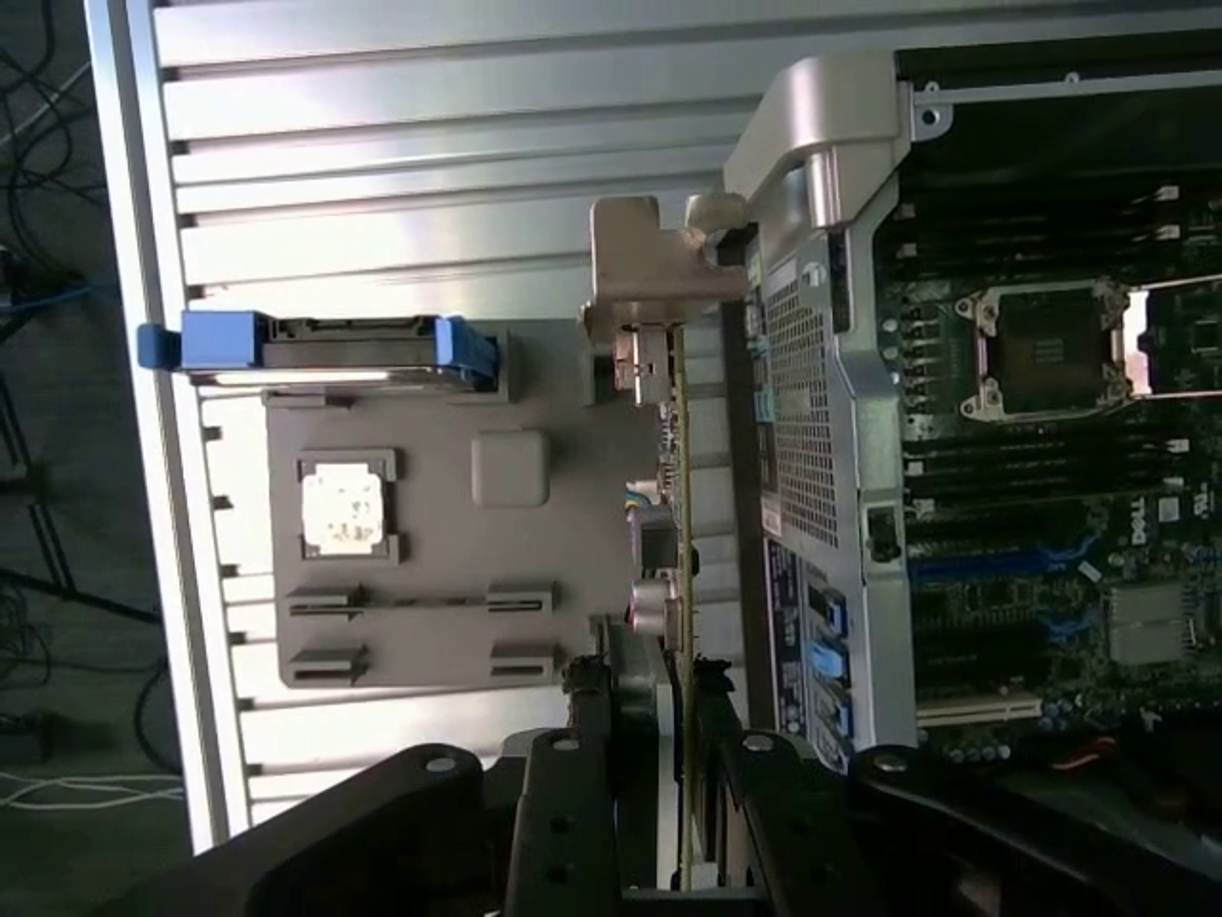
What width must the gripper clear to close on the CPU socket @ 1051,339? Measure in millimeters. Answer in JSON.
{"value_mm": 82}

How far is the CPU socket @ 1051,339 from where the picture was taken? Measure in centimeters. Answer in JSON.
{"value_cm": 41.2}

